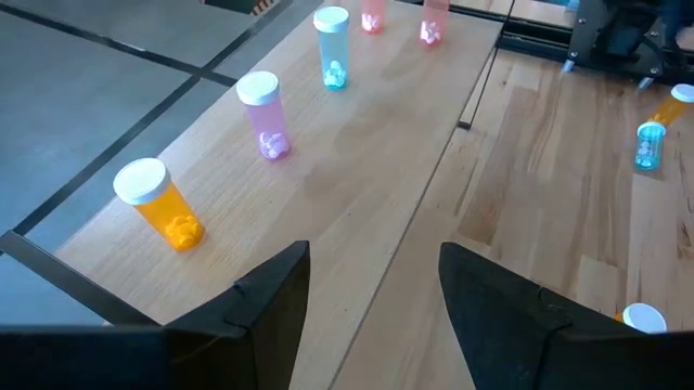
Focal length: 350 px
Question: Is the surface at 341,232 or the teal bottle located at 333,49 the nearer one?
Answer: The surface at 341,232

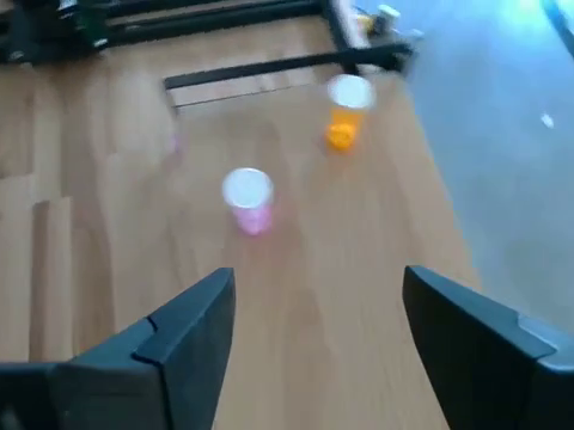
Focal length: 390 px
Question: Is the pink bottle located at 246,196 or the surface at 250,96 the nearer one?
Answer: The pink bottle located at 246,196

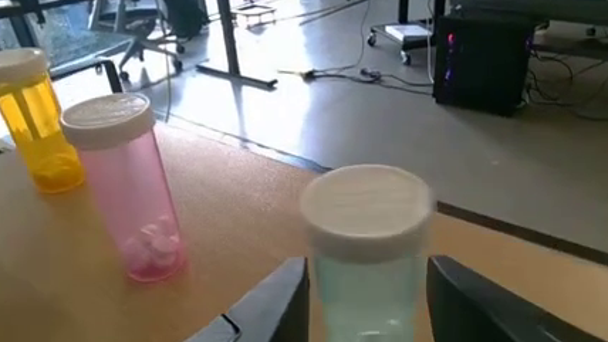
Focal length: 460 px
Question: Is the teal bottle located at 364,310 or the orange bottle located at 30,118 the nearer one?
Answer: The teal bottle

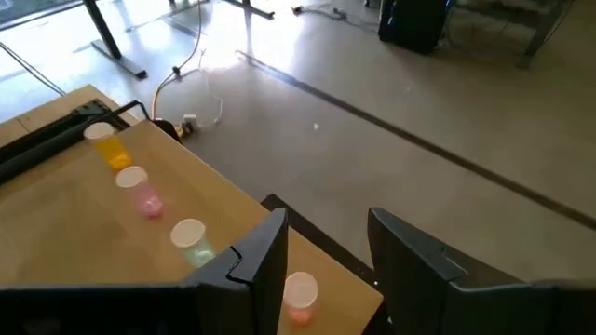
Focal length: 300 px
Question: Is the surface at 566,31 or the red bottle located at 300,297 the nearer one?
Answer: The red bottle located at 300,297

